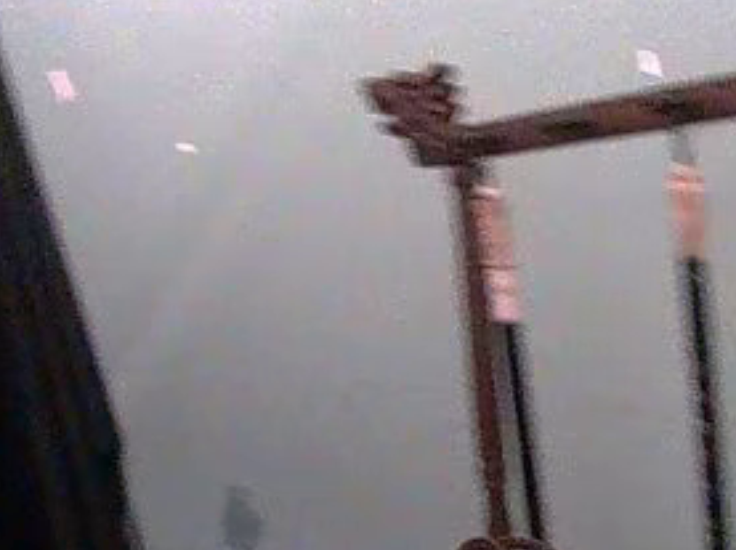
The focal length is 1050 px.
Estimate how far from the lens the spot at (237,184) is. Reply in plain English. About 80.9 cm from the camera.
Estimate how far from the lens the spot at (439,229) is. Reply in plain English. About 65.8 cm from the camera.
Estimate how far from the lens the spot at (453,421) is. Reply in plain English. About 68.6 cm from the camera.
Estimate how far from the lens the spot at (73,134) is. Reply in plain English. About 98.9 cm from the camera.
